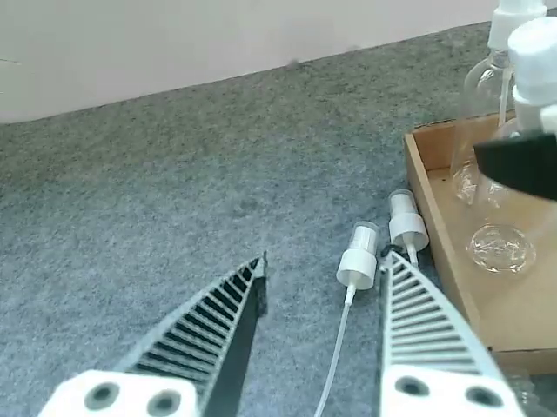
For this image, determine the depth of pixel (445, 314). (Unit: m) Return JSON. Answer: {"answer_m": 0.100}
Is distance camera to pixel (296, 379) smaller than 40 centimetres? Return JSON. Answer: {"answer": true}
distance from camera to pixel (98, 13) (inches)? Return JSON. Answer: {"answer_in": 15.9}
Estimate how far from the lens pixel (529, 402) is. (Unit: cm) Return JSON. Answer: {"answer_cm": 18.7}
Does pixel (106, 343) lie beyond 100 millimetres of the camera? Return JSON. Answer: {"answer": true}
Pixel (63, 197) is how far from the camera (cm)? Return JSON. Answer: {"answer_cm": 38.5}
